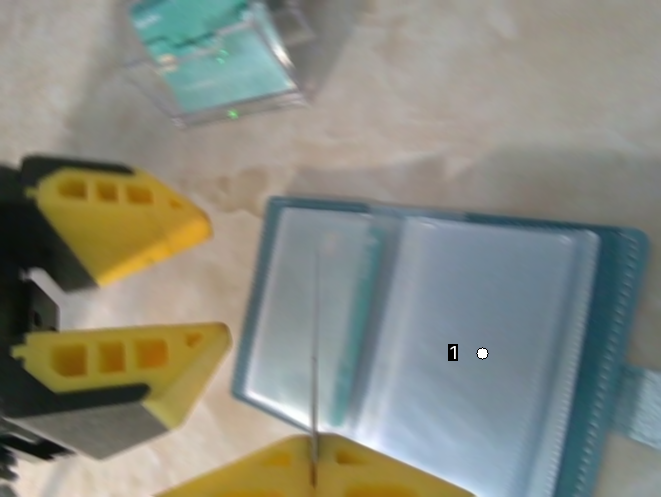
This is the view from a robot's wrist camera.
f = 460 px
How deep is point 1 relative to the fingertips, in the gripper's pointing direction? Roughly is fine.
Roughly 66 millimeters.
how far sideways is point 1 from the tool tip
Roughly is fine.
Right by 61 millimeters.
